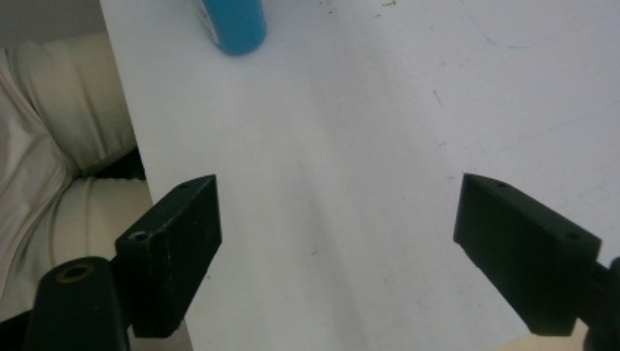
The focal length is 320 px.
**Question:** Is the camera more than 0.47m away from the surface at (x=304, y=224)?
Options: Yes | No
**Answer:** No

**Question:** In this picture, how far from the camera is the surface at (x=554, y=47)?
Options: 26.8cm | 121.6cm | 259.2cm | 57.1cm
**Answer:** 26.8cm

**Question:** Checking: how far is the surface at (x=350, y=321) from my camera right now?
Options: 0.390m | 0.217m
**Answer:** 0.217m

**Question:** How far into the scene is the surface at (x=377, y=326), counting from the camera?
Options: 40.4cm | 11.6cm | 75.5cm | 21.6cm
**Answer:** 21.6cm

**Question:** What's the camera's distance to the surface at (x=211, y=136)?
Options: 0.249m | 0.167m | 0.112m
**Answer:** 0.249m

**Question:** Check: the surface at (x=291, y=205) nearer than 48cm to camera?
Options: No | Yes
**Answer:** Yes

